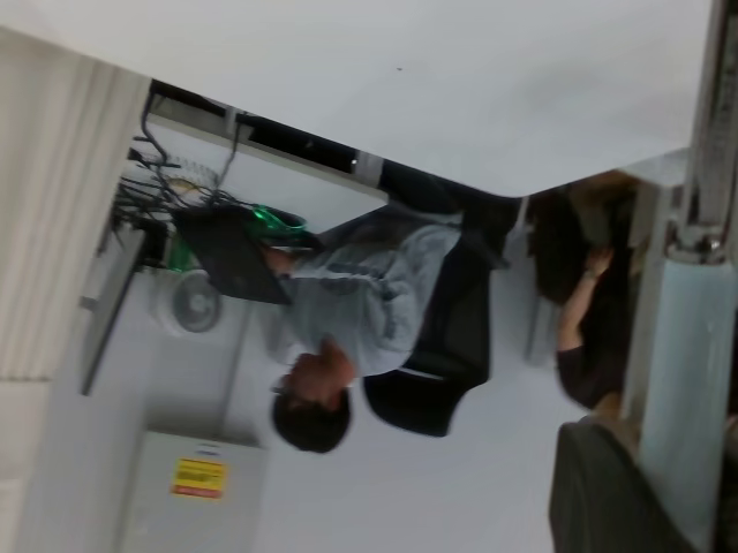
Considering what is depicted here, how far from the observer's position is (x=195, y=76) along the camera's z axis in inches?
25.37

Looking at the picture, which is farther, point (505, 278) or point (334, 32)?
point (505, 278)

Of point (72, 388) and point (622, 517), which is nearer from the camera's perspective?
point (622, 517)

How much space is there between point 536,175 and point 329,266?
1039 mm

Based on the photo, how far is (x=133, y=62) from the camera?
64.5cm

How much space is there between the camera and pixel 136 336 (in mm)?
2832

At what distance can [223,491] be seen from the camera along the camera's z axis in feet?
9.631

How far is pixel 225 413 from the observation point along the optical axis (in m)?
2.953

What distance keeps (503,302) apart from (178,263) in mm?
1661

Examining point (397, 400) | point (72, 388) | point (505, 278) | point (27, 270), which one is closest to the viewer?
point (27, 270)

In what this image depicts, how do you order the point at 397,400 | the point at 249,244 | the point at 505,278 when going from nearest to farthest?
the point at 249,244 → the point at 397,400 → the point at 505,278

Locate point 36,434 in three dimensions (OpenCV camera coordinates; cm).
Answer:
(-34.9, 16.3, 75.7)

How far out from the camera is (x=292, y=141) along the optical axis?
3.905 ft

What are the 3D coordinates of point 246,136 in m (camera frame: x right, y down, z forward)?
(-0.192, -0.241, 1.156)

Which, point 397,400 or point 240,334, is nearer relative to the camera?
point 397,400

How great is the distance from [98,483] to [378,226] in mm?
1814

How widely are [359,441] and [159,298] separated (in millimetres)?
1057

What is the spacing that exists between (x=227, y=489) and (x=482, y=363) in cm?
129.5

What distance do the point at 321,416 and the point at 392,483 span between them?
4.545 ft

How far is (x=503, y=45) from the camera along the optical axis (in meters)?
0.468

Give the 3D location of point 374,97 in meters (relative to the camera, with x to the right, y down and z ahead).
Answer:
(0.009, -0.159, 0.601)

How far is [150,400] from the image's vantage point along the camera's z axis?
2.855 metres

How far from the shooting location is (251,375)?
2.985 meters
